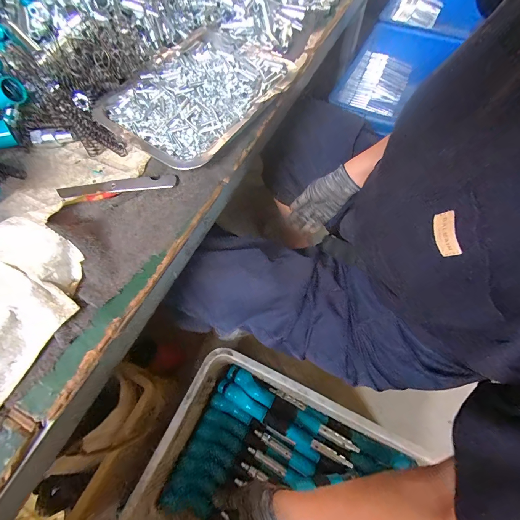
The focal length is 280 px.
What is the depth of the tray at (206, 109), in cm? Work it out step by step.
Edge pixels: (93, 115), (295, 65)
Real size ≈ 29.6 cm
Size in the image = √((295 − 93)² + (115 − 65)²) = 208 px
Distance from the camera = focal length × real size / size in the image = 280 × 29.6 / 208 = 39.8 cm
